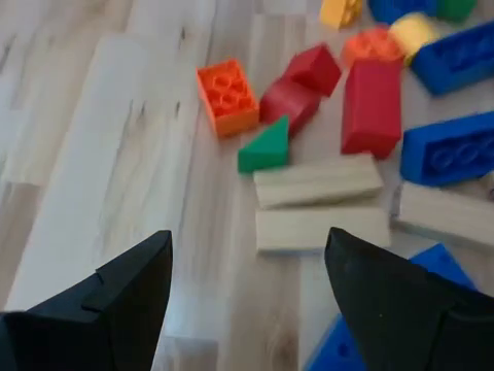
Query: With 300 mm more along my pointing direction, would I still be short of the red block at [373, 91]? (yes/no)
Result: No.
Query: What is the forward (approach-axis) distance from the jaw tips to the orange block at [224, 88]?
Result: Roughly 142 mm ahead of the tips.
Query: How far is the orange block at [224, 88] displaced sideways from the gripper fingers?
Result: About 5 mm left.
